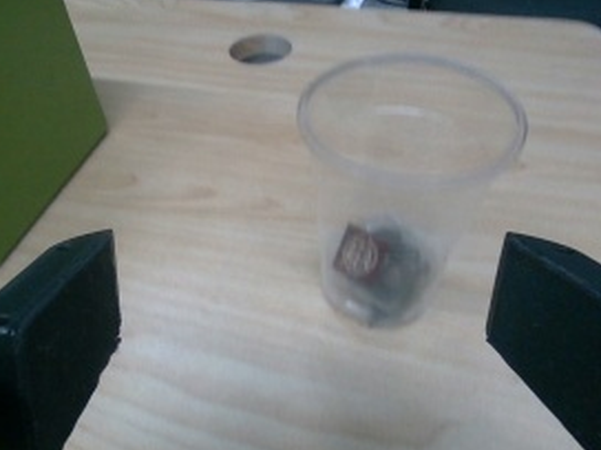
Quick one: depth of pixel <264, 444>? Roughly 18 cm from the viewpoint.
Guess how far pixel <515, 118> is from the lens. Somewhere near 16 cm.
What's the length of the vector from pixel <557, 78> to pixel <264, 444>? Looks like 31 cm.
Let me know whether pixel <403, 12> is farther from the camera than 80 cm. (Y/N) N
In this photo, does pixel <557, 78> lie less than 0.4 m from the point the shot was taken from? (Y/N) Y
